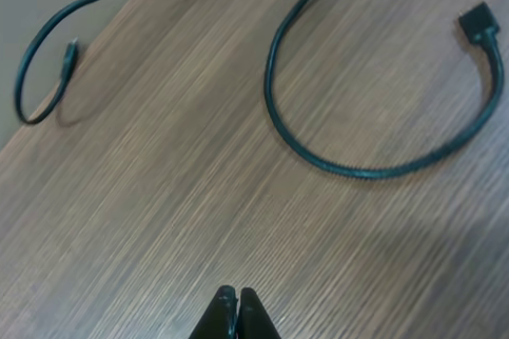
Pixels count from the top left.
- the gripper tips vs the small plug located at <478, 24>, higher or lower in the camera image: Lower.
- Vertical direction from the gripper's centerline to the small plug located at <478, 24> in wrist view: Up.
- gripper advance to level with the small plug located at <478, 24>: 151 millimetres.
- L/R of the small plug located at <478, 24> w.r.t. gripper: Right.
